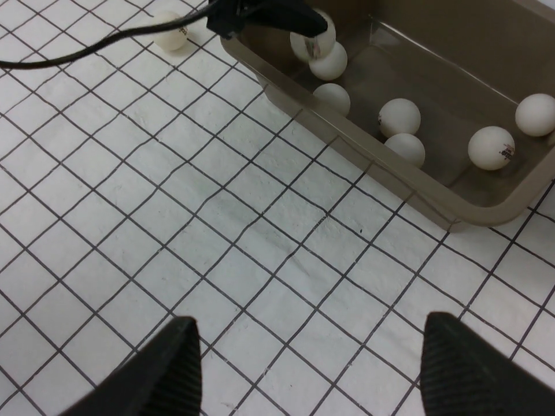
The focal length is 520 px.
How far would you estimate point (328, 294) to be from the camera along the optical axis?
44.4 centimetres

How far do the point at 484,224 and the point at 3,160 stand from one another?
1.468 feet

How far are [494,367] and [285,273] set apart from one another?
369 millimetres

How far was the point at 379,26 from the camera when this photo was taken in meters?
0.591

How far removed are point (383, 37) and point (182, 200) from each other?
0.289 metres

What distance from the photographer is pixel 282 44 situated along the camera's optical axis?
0.541 m

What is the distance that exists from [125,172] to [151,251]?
9.1cm

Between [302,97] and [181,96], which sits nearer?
[302,97]

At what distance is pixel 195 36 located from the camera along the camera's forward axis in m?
0.595

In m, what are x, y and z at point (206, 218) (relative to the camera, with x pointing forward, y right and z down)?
(0.484, -0.065, 0.010)

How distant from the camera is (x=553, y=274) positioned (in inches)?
17.46

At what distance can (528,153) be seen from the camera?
0.500 m

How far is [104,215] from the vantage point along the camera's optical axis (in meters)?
0.491

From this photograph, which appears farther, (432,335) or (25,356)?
(25,356)

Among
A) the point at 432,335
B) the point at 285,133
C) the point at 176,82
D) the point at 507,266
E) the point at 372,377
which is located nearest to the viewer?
the point at 432,335

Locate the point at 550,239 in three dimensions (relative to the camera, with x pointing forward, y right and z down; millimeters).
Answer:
(459, 241, 28)

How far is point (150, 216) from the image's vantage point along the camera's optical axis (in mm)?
488

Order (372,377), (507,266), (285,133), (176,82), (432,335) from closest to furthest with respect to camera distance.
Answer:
(432,335) < (372,377) < (507,266) < (285,133) < (176,82)

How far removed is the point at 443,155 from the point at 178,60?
29.9 cm

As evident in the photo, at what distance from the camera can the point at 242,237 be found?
1.554 ft

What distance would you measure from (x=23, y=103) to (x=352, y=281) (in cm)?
38.7

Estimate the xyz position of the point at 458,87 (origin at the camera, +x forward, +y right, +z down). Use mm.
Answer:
(544, 189, -125)

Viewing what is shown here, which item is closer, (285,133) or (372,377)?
(372,377)
